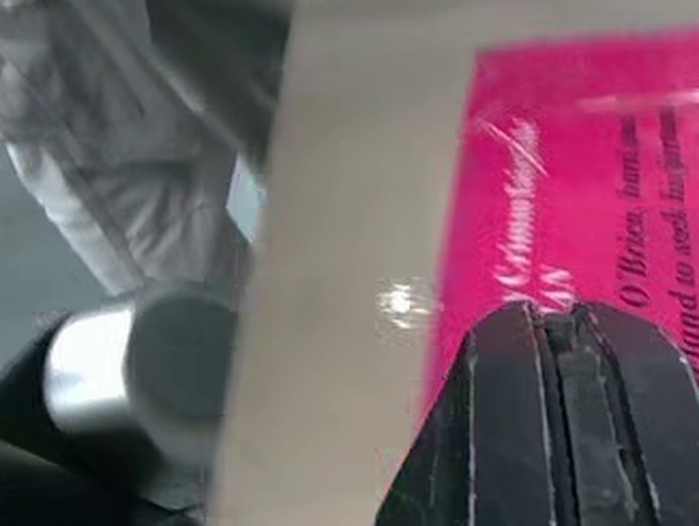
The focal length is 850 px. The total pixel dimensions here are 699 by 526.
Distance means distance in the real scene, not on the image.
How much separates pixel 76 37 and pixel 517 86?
533 millimetres

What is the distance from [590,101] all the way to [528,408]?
0.106 metres

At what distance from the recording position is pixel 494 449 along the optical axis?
64 millimetres

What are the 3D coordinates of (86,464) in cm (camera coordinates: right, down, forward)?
(-9.5, 7.4, 32.6)

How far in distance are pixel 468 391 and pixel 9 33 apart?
0.618 meters

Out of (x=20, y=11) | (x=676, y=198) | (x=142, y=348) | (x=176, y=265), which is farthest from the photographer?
(x=176, y=265)

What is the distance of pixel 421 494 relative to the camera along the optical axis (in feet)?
0.210

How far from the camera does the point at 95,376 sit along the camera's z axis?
33.0cm

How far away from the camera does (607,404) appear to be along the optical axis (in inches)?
2.66

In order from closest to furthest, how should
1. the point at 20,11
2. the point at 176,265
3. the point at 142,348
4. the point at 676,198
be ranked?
the point at 676,198, the point at 142,348, the point at 20,11, the point at 176,265

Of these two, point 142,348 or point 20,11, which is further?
point 20,11

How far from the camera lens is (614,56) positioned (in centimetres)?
16.5

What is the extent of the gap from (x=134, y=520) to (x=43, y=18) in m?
0.410

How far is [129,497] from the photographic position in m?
0.334

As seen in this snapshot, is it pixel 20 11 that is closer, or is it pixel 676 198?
pixel 676 198

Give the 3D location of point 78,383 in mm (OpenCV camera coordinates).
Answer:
(-99, 45, 331)

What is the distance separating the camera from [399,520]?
6.3 centimetres

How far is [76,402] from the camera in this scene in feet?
1.075

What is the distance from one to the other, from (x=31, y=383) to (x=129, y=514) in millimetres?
62

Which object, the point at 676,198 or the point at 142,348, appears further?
the point at 142,348

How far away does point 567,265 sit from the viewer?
0.440 ft

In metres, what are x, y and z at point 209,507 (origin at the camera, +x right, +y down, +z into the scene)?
(-0.026, 0.046, 0.164)

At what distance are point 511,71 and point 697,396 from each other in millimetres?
118
